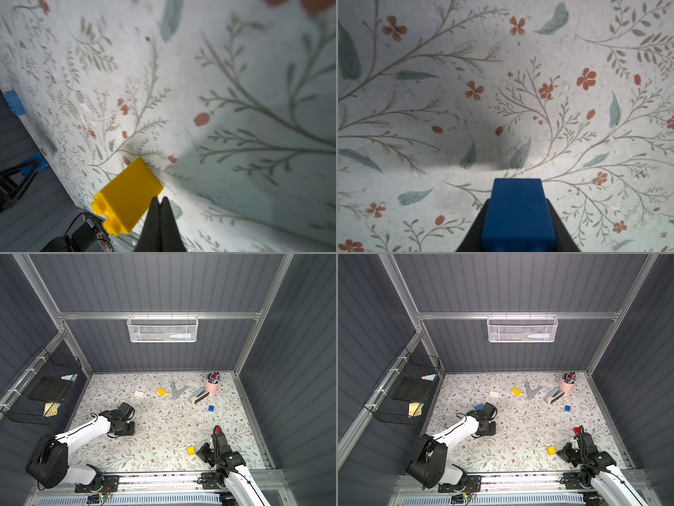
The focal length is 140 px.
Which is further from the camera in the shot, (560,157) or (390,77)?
(560,157)

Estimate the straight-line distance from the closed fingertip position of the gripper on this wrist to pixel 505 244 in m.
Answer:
0.036

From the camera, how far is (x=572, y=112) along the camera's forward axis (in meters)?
0.121

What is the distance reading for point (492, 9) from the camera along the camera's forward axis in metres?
0.100

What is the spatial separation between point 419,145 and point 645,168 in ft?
0.727

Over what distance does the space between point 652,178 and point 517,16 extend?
0.203 m

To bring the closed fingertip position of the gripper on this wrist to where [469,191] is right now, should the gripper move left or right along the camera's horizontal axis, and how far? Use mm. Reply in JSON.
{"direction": "left", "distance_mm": 40}

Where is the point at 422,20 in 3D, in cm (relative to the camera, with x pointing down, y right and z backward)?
(-6.7, -5.6, -10.0)

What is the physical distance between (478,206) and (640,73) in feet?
0.611

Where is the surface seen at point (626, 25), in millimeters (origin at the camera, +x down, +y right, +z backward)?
(-75, 95, -105)

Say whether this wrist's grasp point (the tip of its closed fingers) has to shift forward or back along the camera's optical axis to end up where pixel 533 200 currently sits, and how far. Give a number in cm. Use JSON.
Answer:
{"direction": "back", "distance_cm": 1.9}

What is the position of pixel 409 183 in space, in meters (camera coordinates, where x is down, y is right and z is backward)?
(0.047, -0.083, -0.129)

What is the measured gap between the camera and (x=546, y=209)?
0.234 ft

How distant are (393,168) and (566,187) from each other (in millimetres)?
158

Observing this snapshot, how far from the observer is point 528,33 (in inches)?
4.11

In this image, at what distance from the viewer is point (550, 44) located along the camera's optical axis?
0.107 m

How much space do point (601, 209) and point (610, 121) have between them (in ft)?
0.311

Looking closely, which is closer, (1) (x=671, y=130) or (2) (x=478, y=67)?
(2) (x=478, y=67)

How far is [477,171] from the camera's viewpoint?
0.130m

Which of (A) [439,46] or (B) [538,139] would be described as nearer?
(A) [439,46]

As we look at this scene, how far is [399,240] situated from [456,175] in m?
0.086

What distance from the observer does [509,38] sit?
105 mm

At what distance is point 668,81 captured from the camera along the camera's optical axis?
118 mm

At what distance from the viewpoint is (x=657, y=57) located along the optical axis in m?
0.113

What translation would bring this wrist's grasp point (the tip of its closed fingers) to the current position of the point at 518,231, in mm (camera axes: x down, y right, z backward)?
(-7, -1, 34)
